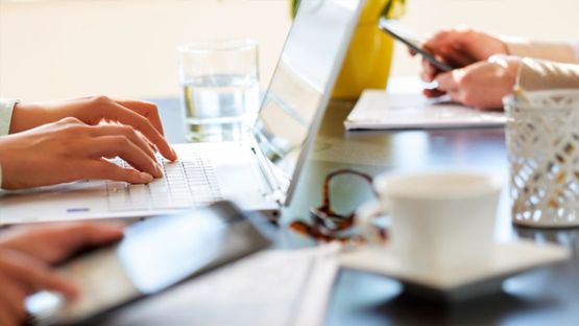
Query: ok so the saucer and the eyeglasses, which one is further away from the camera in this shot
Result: eyeglasses
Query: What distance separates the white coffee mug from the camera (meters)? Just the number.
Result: 0.99
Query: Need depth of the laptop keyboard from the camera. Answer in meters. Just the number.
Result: 1.33
